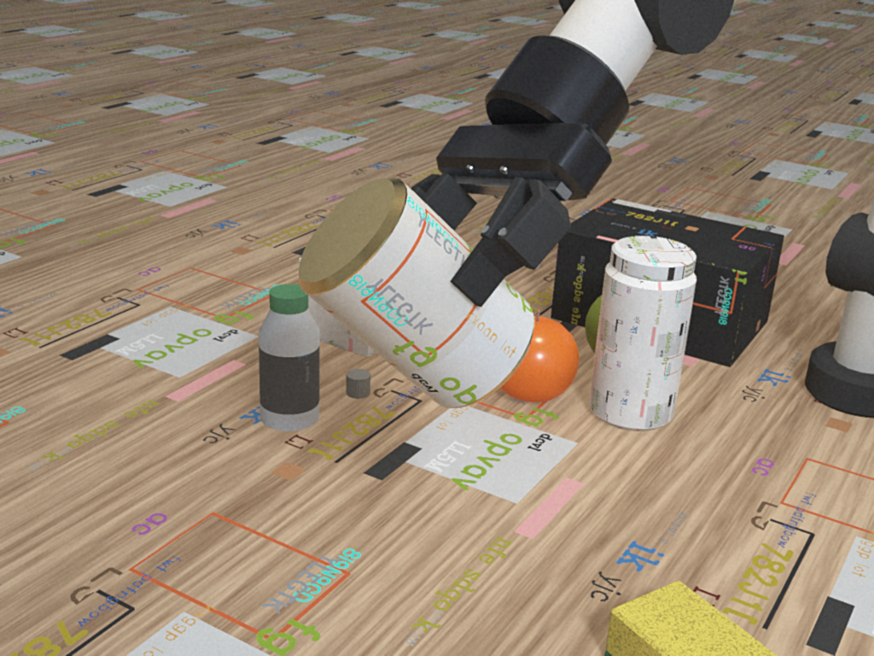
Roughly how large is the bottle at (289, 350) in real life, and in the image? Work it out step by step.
Real size ≈ 11.7 cm
Endpoints: (289, 284), (289, 430)
Size in pixels = 430 - 284 = 146 px
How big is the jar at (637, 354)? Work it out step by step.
Real size ≈ 15.7 cm
Endpoints: (625, 430), (656, 237)
Size in pixels = sqrt((656 - 625)^2 + (430 - 237)^2) = 195 px
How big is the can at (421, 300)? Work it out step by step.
Real size ≈ 12.6 cm
Endpoints: (328, 213), (507, 380)
Size in pixels = sqrt((507 - 328)^2 + (380 - 213)^2) = 245 px
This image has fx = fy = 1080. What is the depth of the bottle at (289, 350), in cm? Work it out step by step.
Depth = focal length * real size / size in pixels = 1080 * 11.7 / 146 = 86.5 cm
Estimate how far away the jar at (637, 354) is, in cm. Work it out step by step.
Depth = focal length * real size / size in pixels = 1080 * 15.7 / 195 = 87.0 cm
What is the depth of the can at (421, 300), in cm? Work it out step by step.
Depth = focal length * real size / size in pixels = 1080 * 12.6 / 245 = 55.5 cm
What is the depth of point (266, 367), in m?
0.839
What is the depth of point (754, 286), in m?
1.003
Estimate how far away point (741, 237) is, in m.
1.049
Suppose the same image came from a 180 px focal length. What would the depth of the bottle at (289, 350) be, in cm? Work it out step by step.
Depth = focal length * real size / size in pixels = 180 * 11.7 / 146 = 14.4 cm
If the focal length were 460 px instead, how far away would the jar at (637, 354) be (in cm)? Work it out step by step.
Depth = focal length * real size / size in pixels = 460 * 15.7 / 195 = 37.0 cm
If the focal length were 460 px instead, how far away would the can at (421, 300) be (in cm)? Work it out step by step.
Depth = focal length * real size / size in pixels = 460 * 12.6 / 245 = 23.7 cm
